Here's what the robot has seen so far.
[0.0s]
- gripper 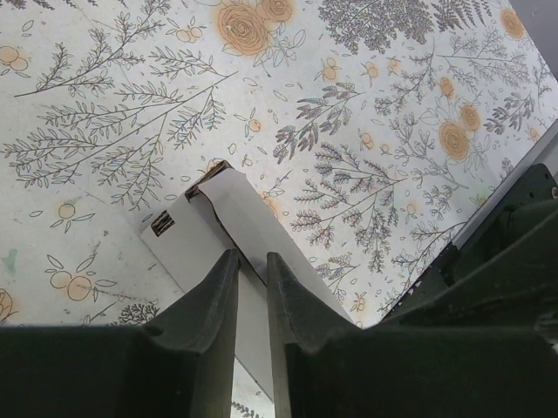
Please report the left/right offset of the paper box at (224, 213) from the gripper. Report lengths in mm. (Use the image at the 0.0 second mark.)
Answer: left: 12 millimetres
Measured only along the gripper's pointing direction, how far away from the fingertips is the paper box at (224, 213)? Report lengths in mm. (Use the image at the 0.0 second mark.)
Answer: 12 millimetres
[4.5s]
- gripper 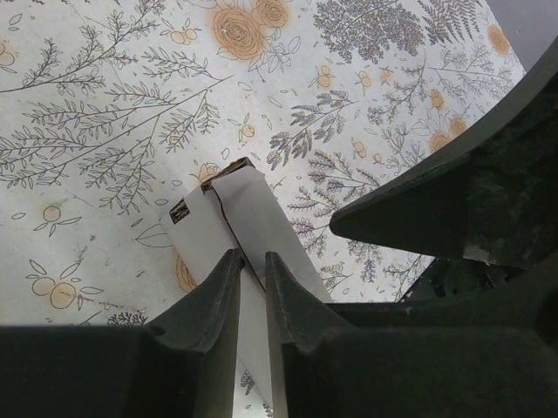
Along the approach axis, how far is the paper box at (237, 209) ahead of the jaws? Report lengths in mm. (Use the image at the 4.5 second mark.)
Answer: 16 millimetres
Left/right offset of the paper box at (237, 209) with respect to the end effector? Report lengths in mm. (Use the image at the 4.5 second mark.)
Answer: left: 7 millimetres
